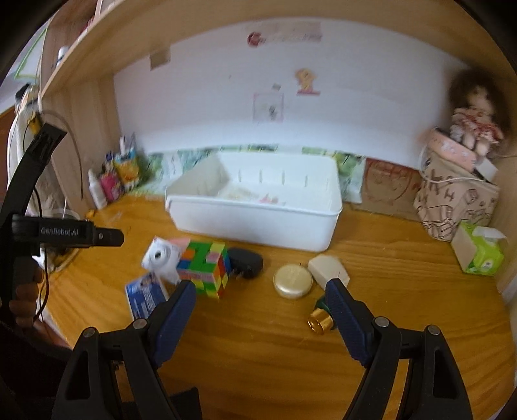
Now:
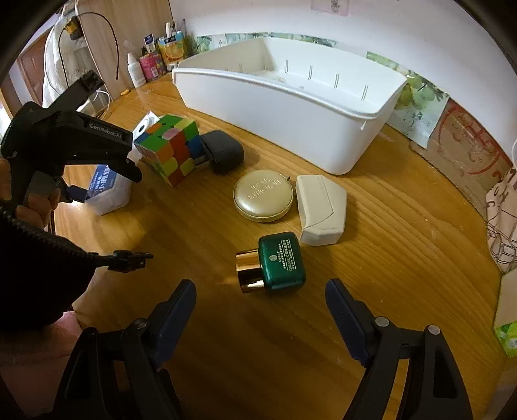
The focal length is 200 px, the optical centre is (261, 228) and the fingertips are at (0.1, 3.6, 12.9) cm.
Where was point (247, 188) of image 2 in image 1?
[285, 280]
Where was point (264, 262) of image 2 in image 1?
[329, 311]
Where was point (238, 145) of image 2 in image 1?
[256, 254]
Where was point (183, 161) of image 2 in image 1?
[223, 277]
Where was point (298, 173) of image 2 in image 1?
[303, 259]
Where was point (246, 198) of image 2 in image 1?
[287, 286]
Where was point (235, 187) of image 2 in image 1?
[274, 282]
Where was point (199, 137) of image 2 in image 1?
[227, 255]
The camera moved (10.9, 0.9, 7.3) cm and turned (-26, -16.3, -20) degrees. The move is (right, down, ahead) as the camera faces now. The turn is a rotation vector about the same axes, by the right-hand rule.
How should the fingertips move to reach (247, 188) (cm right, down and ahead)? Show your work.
Match in image 1: (285, 280)
Lens distortion: small
Without the rotation = (285, 280) rotated by (26, 16.3, 20) degrees = (340, 205)
Parallax in x = 340 − 247 = 93 px
Pixels from centre = 340 − 261 = 79 px
Depth = (focal length × move right − pixels from centre × move ahead) ÷ parallax = (200 × 10.9 − 79 × 7.3) ÷ 93 = (2180 − 576.7) ÷ 93 = 1603.3 ÷ 93 = 17.2 cm
Right of the camera = (x − centre x) × depth ÷ focal length = (247 − 261) × 17.2 ÷ 200 = -1.2 cm
Down from the camera = (y − centre y) × depth ÷ focal length = (188 − 228) × 17.2 ÷ 200 = -3.4 cm
Offset = (right, down, depth) − fingertips = (-1.2, -3.4, 17.2) − (0.1, 3.6, 12.9) = (-1.3, -7.0, 4.3) cm
Between the fingers? no
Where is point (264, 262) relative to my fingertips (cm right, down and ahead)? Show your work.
Match in image 1: (329, 311)
Lens distortion: noticeable, but triangulation still works here
Without the rotation = (329, 311) rotated by (26, 16.3, 20) degrees = (370, 249)
Parallax in x = 370 − 264 = 106 px
Pixels from centre = 370 − 261 = 109 px
Depth = (focal length × move right − pixels from centre × move ahead) ÷ parallax = (200 × 10.9 − 109 × 7.3) ÷ 106 = (2180 − 795.7) ÷ 106 = 1384.3 ÷ 106 = 13.1 cm
Right of the camera = (x − centre x) × depth ÷ focal length = (264 − 261) × 13.1 ÷ 200 = 0.2 cm
Down from the camera = (y − centre y) × depth ÷ focal length = (262 − 228) × 13.1 ÷ 200 = 2.2 cm
Offset = (right, down, depth) − fingertips = (0.2, 2.2, 13.1) − (0.1, 3.6, 12.9) = (0.1, -1.4, 0.2) cm
Between the fingers? maybe
